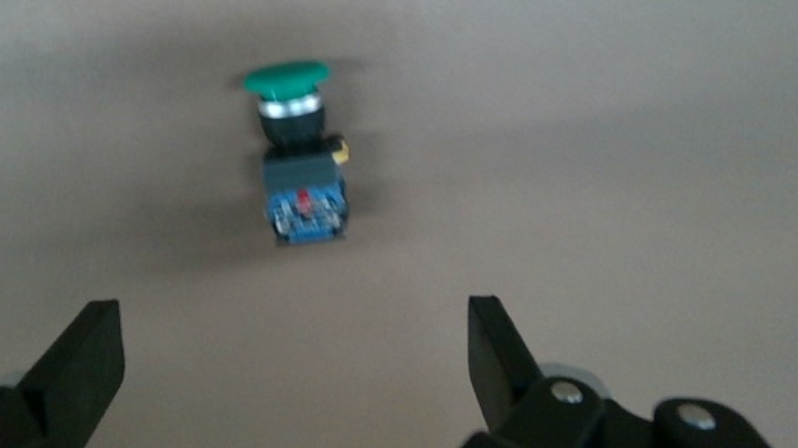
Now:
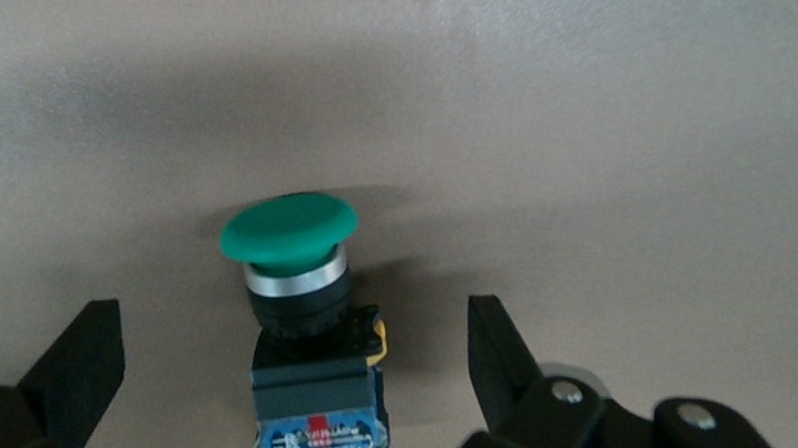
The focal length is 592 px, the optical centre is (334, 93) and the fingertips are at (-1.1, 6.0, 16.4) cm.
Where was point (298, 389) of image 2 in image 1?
[291, 171]
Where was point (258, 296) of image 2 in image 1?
[266, 118]
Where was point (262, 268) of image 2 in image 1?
[270, 99]
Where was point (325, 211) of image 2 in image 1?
[308, 69]
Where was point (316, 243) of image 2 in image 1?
[303, 82]
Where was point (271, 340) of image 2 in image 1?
[275, 145]
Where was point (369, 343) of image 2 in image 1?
[336, 147]
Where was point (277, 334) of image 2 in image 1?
[279, 141]
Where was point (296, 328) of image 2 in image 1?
[290, 137]
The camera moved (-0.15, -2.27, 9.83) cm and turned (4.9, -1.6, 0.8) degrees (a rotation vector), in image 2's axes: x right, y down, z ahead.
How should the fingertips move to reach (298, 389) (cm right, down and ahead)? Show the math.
In image 1: (291, 171)
Lens distortion: small
With the camera's turn undone = (291, 171) rotated by (-4.9, 1.6, -0.8) degrees = (309, 224)
Disparity in y = 224 − 389 = -165 px
Pixels from centre = 224 − 93 = 131 px
Depth = (focal length × move down − pixels from centre × move ahead) ÷ disparity = (592 × (-2.27) − 131 × 9.83) ÷ (-165) = (-1343.84 − 1287.73) ÷ (-165) = -2631.57 ÷ (-165) = 15.9 cm
Right of the camera = (x − centre x) × depth ÷ focal length = (298 − 334) × 15.9 ÷ 592 = -1.0 cm
Down from the camera = (y − centre y) × depth ÷ focal length = (389 − 93) × 15.9 ÷ 592 = 8.0 cm
From the fingertips = (right, down, depth) − fingertips = (-1.0, 8.0, 15.9) − (-1.1, 6.0, 16.4) = (0.1, 2.0, -0.5) cm
Between the fingers? no
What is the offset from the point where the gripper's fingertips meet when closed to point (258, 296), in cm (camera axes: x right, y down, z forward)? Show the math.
In image 1: (266, 118)
Lens distortion: small
With the camera's turn undone = (266, 118) rotated by (-4.9, 1.6, -0.8) degrees = (283, 170)
Disparity in y = 170 − 296 = -126 px
Pixels from centre = 170 − 93 = 77 px
Depth = (focal length × move down − pixels from centre × move ahead) ÷ disparity = (592 × (-2.27) − 77 × 9.83) ÷ (-126) = (-1343.84 − 756.91) ÷ (-126) = -2100.75 ÷ (-126) = 16.7 cm
Right of the camera = (x − centre x) × depth ÷ focal length = (258 − 334) × 16.7 ÷ 592 = -2.1 cm
Down from the camera = (y − centre y) × depth ÷ focal length = (296 − 93) × 16.7 ÷ 592 = 5.7 cm
From the fingertips = (right, down, depth) − fingertips = (-2.1, 5.7, 16.7) − (-1.1, 6.0, 16.4) = (-1.0, -0.3, 0.3) cm
Between the fingers? yes
